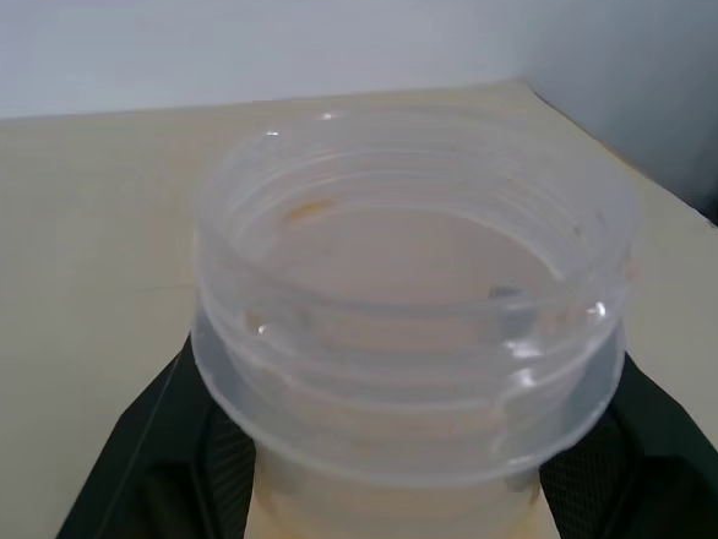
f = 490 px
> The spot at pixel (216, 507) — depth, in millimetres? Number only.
62
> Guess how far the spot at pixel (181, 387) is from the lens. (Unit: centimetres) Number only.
6.5
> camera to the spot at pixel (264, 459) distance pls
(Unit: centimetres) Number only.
6.9
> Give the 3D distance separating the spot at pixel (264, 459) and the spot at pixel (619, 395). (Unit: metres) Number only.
0.051
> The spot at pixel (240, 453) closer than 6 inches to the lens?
Yep.
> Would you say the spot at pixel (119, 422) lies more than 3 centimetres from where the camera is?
Yep.
